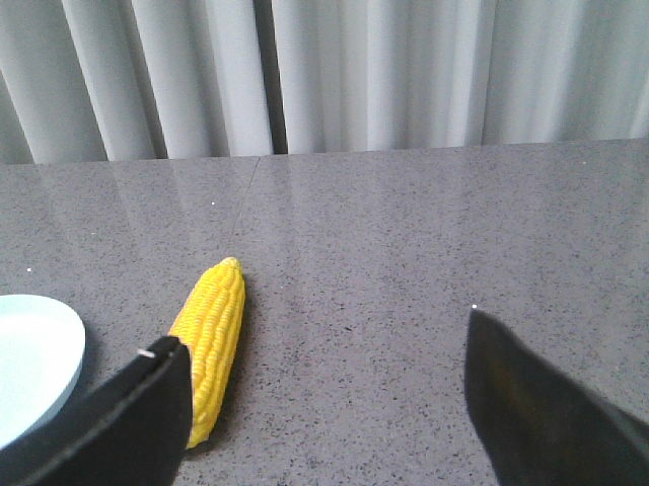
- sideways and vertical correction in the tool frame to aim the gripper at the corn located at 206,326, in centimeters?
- 8.4 centimeters to the left, 11.2 centimeters down
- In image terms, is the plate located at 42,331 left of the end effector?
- yes
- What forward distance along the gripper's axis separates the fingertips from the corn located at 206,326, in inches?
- roughly 8.0 inches
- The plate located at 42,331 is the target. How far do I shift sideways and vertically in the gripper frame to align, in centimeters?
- 23.3 centimeters to the left, 15.0 centimeters down
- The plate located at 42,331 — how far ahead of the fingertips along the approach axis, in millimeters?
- roughly 257 millimeters
